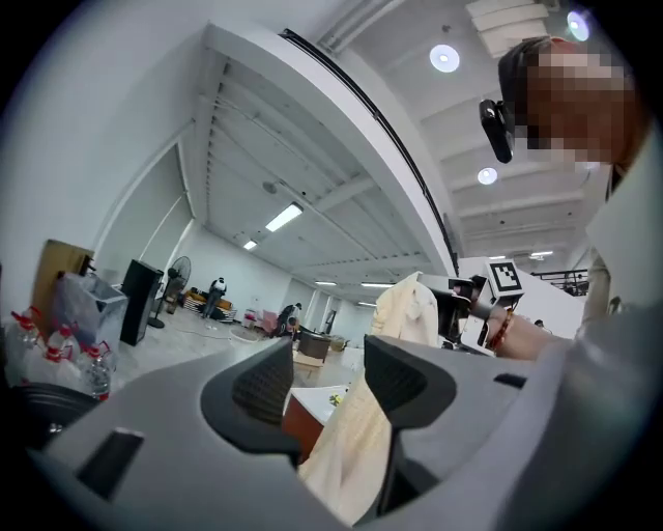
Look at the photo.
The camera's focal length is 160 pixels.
### Range to the surface at (x=197, y=199)? A rough figure will do.
2.9 m

### Range to the surface at (x=272, y=144)? A rough figure will do.
1.5 m

### Range to the surface at (x=395, y=187)? A rough figure will do.
1.4 m

### Range to the surface at (x=418, y=232)? A rough figure will do.
1.8 m

### Range to the surface at (x=232, y=193)? A rough figure will do.
2.7 m

### Range to the surface at (x=420, y=223)? A rough figure will do.
1.7 m

